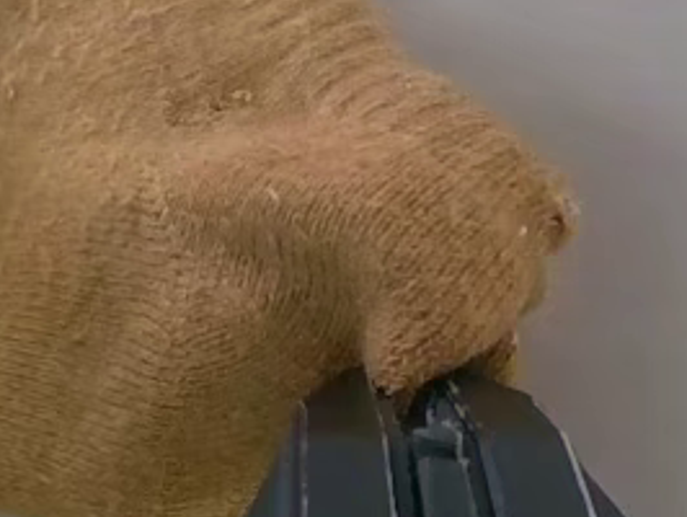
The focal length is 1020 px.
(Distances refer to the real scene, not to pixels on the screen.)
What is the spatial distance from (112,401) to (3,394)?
14 mm

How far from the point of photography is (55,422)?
104 mm

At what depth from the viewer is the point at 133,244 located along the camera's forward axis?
4.11 inches

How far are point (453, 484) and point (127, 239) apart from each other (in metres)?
0.048

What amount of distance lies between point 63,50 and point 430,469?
76 millimetres

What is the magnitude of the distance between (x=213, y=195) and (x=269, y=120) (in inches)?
0.54

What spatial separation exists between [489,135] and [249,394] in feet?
0.109

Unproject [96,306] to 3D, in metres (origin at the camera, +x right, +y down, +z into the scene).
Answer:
(-0.026, 0.005, 0.105)

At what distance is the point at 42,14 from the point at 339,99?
45mm

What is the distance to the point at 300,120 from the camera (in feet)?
0.347

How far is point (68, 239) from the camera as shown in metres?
0.109

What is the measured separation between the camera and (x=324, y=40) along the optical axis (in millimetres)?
112

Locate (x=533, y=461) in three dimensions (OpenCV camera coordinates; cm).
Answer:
(1.4, 1.5, 7.3)

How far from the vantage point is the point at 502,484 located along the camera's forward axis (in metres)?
0.071

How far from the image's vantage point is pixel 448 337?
0.086 metres

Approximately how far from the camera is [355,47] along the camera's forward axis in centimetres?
11.1

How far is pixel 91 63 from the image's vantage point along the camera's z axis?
0.400ft

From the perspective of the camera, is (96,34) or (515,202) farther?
(96,34)

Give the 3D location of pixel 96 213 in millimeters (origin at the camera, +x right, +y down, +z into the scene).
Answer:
(-26, -5, 108)
